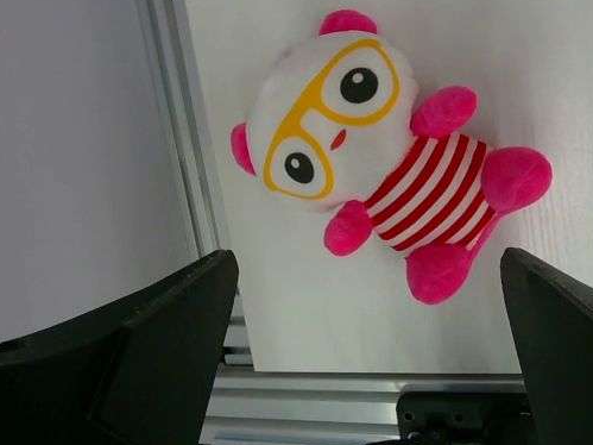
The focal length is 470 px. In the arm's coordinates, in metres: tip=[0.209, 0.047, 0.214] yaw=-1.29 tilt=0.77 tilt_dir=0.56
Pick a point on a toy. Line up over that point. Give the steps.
Toy: at (332, 136)
Spot straight below the gripper: (429, 203)
Offset right in the image ~ -0.052 m
Offset up in the image ~ 0.040 m
Image right, in the arm's axes = (cos(yaw), sin(yaw)) = (cos(-1.29), sin(-1.29)) = (0.277, -0.961)
Image up, in the arm's axes = (-sin(yaw), cos(yaw)) = (0.961, 0.277)
Move = offset right * image right + offset up * image up = -0.052 * (0.277, -0.961) + 0.040 * (0.961, 0.277) = (0.024, 0.061) m
Goal = tip + move = (0.209, 0.047) + (0.024, 0.061) = (0.233, 0.108) m
Distance to move = sqrt(0.024**2 + 0.061**2) = 0.066 m
Lined up to begin with (within 0.02 m)? 0.066 >= 0.02, so no
